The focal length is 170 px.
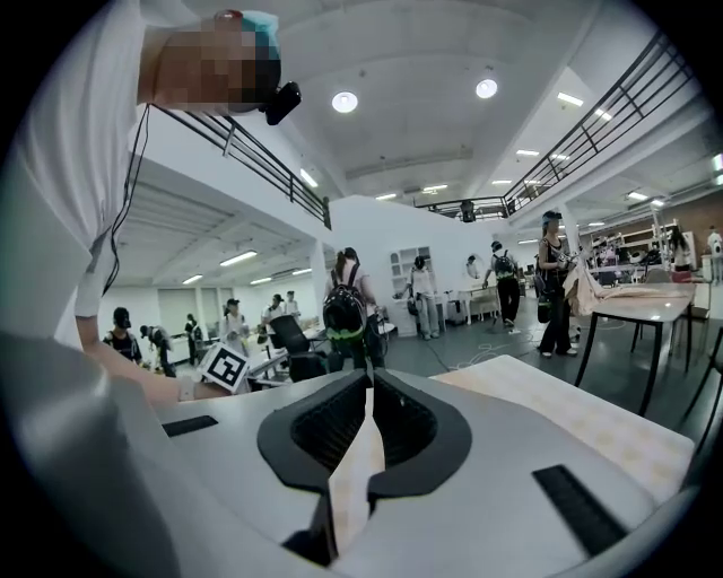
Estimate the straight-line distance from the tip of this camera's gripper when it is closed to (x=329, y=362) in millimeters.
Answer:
1585

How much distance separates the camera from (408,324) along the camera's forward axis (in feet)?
11.136

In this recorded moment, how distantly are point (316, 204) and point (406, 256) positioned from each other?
2620mm

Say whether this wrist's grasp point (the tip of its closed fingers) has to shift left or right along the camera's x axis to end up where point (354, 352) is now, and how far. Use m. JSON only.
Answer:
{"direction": "left", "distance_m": 0.133}

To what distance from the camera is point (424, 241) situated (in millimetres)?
3702

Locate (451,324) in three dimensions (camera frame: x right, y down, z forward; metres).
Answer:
(1.821, 0.810, 3.539)

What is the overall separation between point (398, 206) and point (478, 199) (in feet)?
11.155

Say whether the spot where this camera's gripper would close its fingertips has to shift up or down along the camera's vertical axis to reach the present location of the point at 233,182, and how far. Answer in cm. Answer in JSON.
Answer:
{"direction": "up", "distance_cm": 128.0}

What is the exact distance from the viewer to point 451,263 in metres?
3.642

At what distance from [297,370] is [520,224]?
6566mm

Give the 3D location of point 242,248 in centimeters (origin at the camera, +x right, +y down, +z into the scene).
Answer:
(-299.9, -92.9, 344.2)

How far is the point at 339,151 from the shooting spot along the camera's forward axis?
4.877 m

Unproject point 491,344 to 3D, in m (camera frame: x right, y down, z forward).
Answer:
(1.781, 0.826, 2.103)

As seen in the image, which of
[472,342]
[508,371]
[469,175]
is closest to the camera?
[508,371]

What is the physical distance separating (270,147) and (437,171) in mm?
6493

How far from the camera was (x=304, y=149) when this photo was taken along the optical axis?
11.886 ft

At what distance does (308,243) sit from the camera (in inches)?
134.34

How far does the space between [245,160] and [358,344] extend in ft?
9.955

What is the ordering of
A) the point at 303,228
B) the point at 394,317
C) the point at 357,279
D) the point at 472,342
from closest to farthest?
the point at 357,279, the point at 472,342, the point at 303,228, the point at 394,317

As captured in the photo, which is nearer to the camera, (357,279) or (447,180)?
(357,279)

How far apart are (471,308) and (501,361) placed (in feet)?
10.686

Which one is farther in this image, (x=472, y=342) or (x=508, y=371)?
(x=472, y=342)

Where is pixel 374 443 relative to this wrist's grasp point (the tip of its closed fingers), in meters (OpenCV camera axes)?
(0.019, 0.318, 0.219)

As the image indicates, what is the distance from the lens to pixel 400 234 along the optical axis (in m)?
3.772

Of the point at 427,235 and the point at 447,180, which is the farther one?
the point at 447,180

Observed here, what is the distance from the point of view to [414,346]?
110.68 inches

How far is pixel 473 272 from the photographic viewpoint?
11.850ft
